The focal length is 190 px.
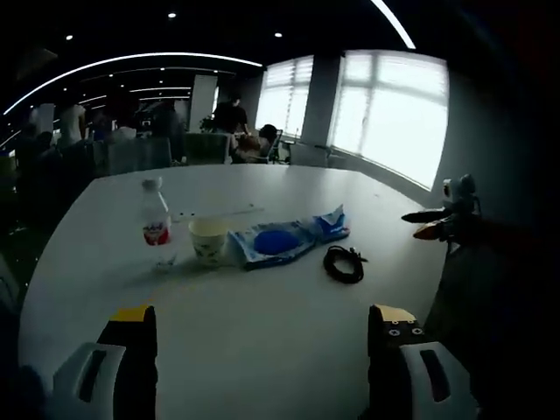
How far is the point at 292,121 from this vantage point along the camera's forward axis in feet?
10.68

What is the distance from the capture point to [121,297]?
0.23 meters

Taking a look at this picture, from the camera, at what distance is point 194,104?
13.939 ft

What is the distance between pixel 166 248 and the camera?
0.37 m

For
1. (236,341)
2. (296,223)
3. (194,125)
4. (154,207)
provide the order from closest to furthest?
(236,341) < (154,207) < (296,223) < (194,125)

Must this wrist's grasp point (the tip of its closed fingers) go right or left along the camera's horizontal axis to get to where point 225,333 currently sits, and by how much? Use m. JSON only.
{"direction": "left", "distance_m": 0.065}

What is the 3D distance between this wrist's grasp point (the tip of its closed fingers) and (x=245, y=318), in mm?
175

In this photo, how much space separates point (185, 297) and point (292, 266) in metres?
0.22

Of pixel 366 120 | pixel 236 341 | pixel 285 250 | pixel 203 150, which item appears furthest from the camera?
pixel 366 120

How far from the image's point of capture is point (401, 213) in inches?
29.57

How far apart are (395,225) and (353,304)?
48.8 cm

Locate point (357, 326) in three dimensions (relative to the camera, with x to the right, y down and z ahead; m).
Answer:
(0.147, 0.181, 0.255)

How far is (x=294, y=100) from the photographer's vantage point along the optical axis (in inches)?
120.49

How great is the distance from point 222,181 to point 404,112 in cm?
227.3

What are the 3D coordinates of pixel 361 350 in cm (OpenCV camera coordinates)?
(14.3, 20.5, 21.5)

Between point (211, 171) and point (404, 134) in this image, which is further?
point (404, 134)

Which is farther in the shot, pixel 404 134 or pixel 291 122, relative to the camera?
pixel 291 122

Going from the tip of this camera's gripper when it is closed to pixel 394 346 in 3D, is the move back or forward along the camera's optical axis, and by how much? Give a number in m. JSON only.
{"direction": "back", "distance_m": 0.069}

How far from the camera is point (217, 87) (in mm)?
4242

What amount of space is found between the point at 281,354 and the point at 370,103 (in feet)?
9.12

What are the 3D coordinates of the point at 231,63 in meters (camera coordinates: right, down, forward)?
(-1.012, -3.996, 3.360)

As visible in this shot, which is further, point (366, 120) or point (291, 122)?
point (291, 122)

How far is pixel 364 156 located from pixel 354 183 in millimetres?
1599

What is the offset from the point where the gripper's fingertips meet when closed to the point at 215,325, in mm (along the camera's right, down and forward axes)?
(-82, 108, 115)

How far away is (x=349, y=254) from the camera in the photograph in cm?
42.1

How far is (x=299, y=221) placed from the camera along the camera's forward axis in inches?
19.84

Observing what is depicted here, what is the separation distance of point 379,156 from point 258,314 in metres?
2.49
